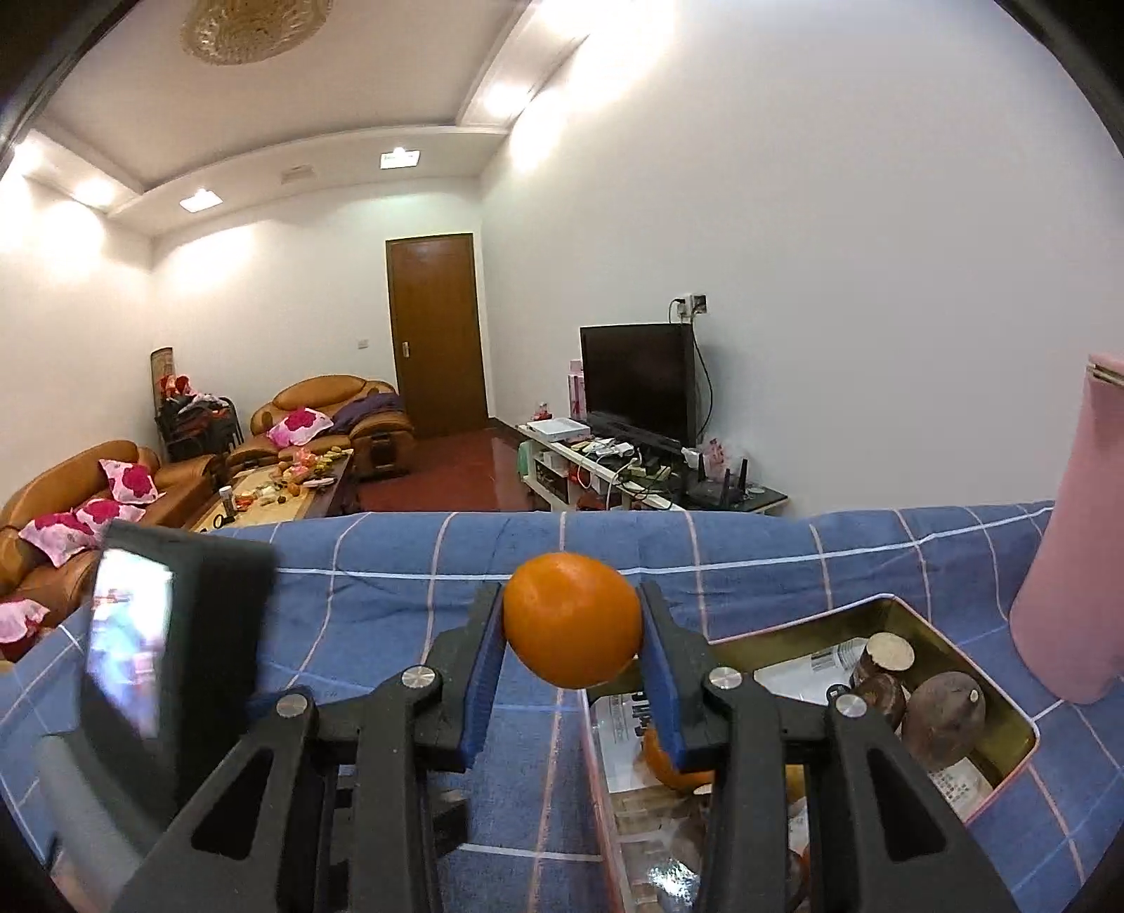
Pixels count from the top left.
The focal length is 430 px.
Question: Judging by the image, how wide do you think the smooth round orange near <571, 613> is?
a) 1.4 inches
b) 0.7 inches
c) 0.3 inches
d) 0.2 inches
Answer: a

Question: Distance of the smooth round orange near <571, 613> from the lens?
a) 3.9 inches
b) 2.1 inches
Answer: a

